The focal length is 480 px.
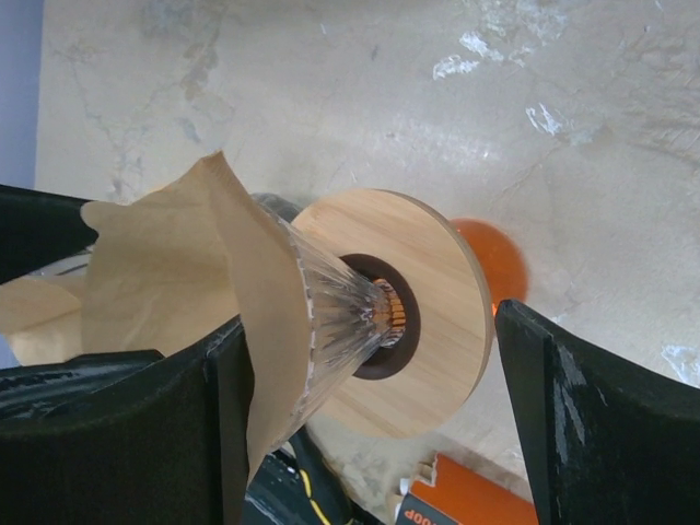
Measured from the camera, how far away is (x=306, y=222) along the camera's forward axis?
0.238 meters

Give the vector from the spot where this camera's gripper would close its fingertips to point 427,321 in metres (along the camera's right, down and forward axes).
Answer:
(0.025, -0.003, 0.057)

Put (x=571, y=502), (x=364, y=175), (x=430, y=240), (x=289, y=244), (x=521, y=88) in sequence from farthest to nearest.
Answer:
(x=364, y=175) > (x=521, y=88) > (x=430, y=240) > (x=289, y=244) > (x=571, y=502)

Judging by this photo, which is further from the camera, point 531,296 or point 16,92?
point 16,92

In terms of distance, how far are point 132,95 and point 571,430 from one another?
0.560m

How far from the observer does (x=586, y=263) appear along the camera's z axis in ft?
0.966

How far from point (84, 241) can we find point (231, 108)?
0.942ft

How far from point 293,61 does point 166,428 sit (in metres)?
0.376

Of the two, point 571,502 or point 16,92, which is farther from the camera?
point 16,92

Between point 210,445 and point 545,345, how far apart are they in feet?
0.251

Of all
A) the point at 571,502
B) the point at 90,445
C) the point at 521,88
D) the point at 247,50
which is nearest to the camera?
the point at 90,445

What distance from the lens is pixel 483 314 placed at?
19.1 centimetres

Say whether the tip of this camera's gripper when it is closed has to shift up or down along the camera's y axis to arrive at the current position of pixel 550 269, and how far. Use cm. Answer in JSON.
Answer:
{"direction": "up", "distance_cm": 2.4}

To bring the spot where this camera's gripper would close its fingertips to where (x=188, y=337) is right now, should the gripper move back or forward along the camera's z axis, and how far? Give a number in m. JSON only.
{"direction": "forward", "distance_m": 0.037}

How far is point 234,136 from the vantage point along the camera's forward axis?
1.477 feet

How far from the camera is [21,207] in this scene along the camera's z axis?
0.573 ft

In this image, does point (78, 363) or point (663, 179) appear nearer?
point (78, 363)

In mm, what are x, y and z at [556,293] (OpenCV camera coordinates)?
(138, 21, 307)

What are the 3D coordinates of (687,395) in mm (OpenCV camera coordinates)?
(55, 22, 73)

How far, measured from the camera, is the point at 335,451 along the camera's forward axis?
432mm

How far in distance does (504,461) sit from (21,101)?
2.292 feet

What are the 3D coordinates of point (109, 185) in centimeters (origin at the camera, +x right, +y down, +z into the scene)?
(-27.7, -8.9, 56.9)

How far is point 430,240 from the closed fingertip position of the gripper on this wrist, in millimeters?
69

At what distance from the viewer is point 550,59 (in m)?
0.293

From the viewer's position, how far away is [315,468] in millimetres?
423

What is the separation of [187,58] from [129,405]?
1.538 ft

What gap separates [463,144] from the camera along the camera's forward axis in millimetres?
331
